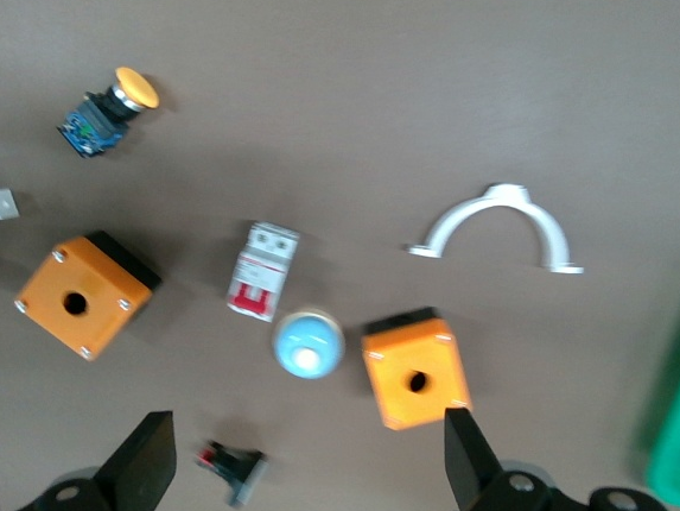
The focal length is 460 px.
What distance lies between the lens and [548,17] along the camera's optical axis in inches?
14.82

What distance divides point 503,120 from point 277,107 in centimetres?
19.8

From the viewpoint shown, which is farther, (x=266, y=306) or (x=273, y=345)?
(x=273, y=345)

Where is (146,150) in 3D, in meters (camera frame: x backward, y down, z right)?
(-0.409, -0.094, -0.174)

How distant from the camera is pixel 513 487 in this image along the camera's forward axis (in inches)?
4.05

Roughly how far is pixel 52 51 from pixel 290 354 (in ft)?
1.094

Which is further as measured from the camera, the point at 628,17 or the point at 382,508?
the point at 382,508

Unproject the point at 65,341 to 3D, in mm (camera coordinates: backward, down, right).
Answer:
(-385, 73, -231)

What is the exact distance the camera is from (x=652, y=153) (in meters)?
0.404

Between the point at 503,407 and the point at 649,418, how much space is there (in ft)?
0.498

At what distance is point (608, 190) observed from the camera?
0.413m

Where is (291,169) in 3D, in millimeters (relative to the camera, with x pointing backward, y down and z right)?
(-412, -77, -44)

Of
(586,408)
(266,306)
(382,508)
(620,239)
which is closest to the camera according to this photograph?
(266,306)

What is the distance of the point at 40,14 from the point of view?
0.382 meters

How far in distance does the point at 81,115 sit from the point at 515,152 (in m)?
0.371

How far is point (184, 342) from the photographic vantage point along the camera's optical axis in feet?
1.495

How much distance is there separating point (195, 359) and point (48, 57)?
303mm

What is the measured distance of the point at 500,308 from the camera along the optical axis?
17.42 inches

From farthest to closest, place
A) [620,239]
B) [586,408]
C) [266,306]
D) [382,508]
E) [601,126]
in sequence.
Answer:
[382,508] > [586,408] > [620,239] > [601,126] > [266,306]

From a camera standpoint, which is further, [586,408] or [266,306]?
[586,408]

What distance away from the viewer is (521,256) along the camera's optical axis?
42.9 cm

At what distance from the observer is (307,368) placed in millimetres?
416

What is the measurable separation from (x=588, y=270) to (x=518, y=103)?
17.0 cm
